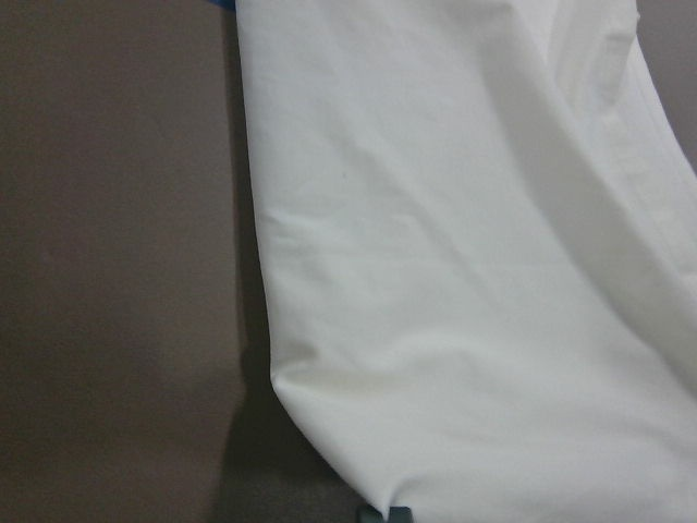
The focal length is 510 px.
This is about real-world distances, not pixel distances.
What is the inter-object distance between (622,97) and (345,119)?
233 millimetres

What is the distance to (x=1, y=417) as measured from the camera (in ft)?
0.567

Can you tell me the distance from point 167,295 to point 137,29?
4.64 inches

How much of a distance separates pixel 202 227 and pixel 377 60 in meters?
0.128

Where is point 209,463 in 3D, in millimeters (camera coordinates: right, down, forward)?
(-55, 79, 201)

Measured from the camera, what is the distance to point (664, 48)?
444 millimetres

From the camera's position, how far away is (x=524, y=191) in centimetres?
29.5

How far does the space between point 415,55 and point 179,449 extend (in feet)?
0.746

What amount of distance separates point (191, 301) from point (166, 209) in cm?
4.0

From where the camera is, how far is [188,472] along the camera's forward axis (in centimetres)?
19.6

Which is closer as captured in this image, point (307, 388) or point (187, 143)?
point (307, 388)

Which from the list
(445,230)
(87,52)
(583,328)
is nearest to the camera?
(87,52)

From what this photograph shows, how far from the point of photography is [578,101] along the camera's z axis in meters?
0.340

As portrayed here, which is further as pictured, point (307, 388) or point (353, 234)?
point (353, 234)

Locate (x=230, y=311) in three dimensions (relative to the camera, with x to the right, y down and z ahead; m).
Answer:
(-0.050, 0.020, 0.215)

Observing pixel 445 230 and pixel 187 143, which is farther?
pixel 445 230

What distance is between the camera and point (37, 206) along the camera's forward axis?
19.0cm

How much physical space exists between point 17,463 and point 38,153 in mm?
113

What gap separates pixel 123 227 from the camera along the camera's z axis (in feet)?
0.664

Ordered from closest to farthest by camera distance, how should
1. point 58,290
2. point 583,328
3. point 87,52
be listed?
point 58,290, point 87,52, point 583,328

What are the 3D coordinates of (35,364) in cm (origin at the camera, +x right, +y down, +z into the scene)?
(-11.2, 3.6, 18.0)

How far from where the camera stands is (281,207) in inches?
8.98

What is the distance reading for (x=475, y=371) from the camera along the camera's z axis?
24.5 centimetres
